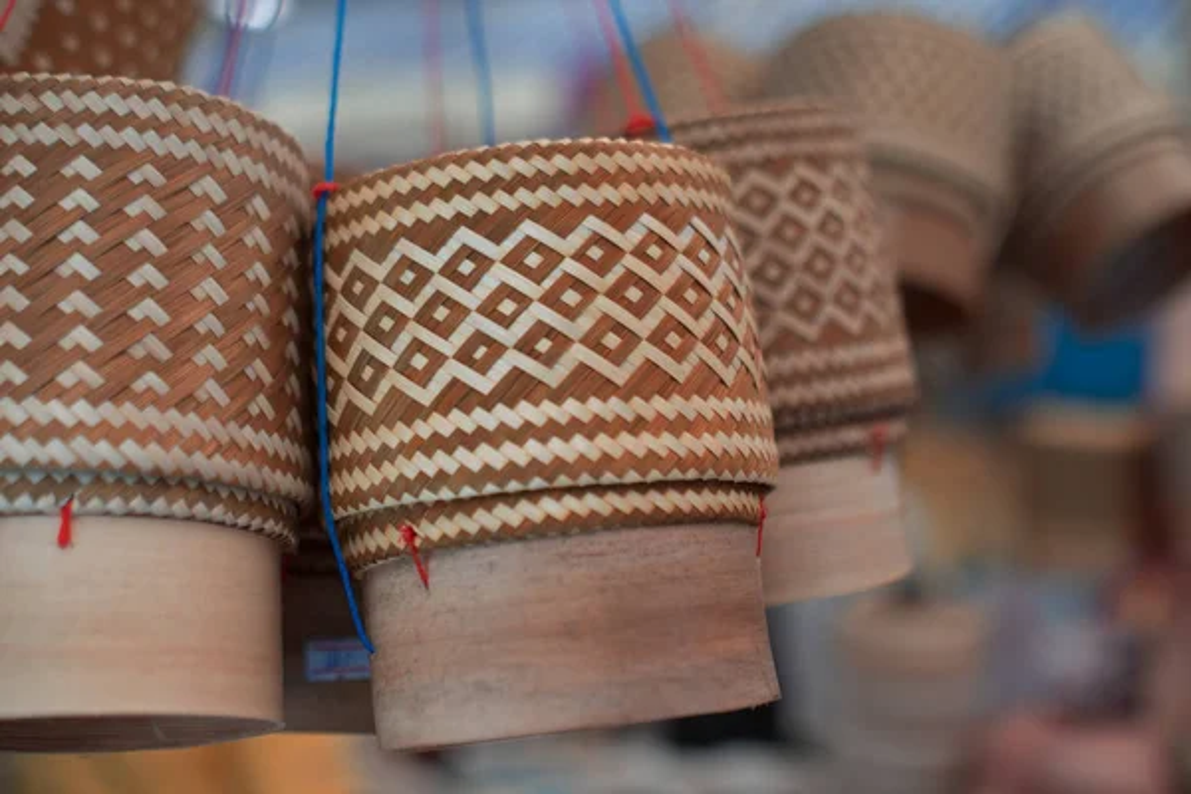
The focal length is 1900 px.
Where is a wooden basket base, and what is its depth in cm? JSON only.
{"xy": [568, 636], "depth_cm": 47.1}
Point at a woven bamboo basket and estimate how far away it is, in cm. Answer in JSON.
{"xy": [548, 439], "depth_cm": 46.6}
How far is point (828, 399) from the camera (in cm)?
58.5
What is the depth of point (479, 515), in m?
0.47
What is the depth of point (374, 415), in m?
0.48
